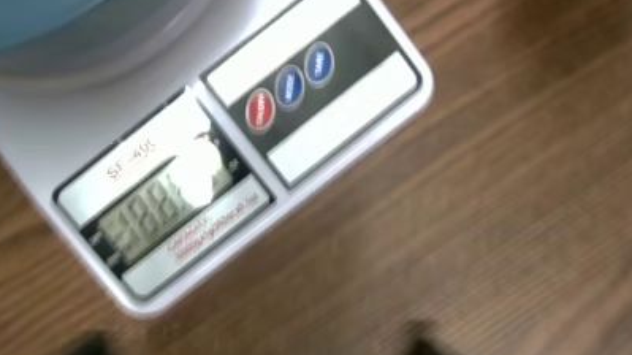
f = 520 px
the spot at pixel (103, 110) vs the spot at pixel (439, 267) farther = spot at pixel (439, 267)
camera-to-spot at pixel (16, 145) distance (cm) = 18
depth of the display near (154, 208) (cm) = 19
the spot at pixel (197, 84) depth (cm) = 19
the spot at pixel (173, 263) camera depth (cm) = 19
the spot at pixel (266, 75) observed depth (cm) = 19
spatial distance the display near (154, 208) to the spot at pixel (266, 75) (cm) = 7
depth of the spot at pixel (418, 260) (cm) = 22
